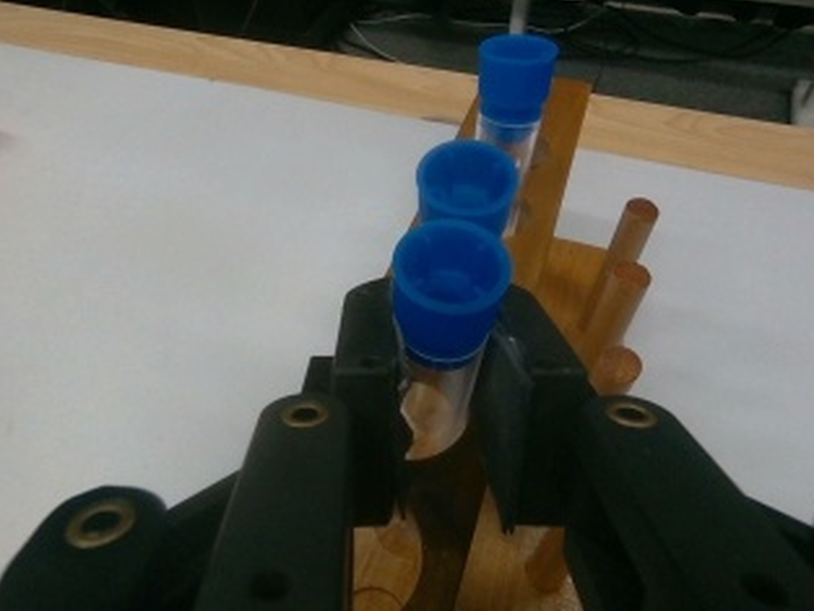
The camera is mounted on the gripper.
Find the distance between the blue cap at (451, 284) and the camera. 6.9 cm
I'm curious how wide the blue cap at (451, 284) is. 1.2 cm
